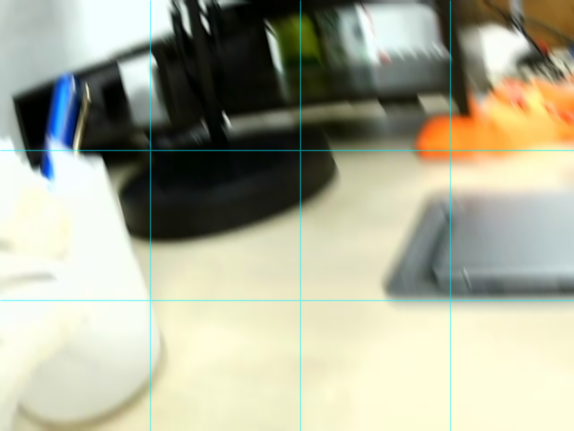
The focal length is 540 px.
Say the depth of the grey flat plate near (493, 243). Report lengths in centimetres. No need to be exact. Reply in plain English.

Roughly 23 cm.

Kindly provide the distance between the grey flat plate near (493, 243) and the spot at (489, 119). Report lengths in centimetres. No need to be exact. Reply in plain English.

15 cm or so.

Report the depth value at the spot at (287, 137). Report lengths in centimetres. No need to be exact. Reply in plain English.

Somewhere near 38 cm.

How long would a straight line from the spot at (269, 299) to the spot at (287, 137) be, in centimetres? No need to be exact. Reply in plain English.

approx 17 cm

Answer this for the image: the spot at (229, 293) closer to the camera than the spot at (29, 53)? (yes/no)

yes

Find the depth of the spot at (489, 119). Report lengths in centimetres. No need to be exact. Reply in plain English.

Estimated at 35 cm.

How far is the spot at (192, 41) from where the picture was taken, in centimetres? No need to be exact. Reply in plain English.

The depth is 36 cm.

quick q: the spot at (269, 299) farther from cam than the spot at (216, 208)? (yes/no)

no

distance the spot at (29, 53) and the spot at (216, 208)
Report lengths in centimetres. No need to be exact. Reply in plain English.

It's about 45 cm.

